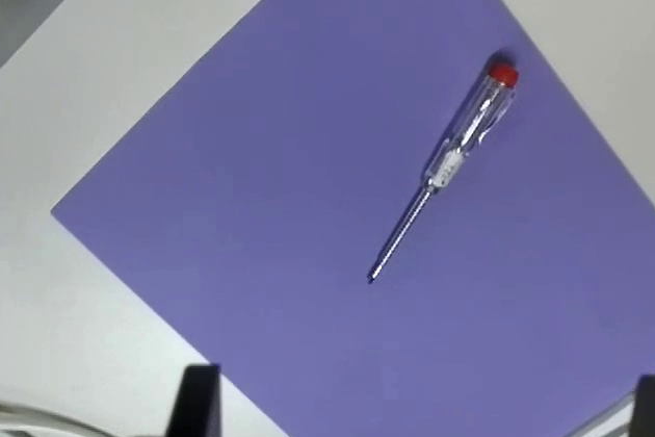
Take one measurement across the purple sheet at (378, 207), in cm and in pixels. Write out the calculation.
Real size ≈ 32.5 cm
Opposite edges: (220, 42), (583, 421)
Apparent size = sqrt((583 - 220)^2 + (421 - 42)^2) = 525 px
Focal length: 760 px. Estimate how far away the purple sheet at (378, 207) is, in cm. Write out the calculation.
Distance = focal length * real size / apparent size = 760 * 32.5 / 525 = 47.0 cm
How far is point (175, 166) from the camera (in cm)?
42.9
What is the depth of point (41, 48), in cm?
40.5
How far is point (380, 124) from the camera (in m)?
0.421
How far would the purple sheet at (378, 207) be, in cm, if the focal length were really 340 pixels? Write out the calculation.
Distance = focal length * real size / apparent size = 340 * 32.5 / 525 = 21.0 cm
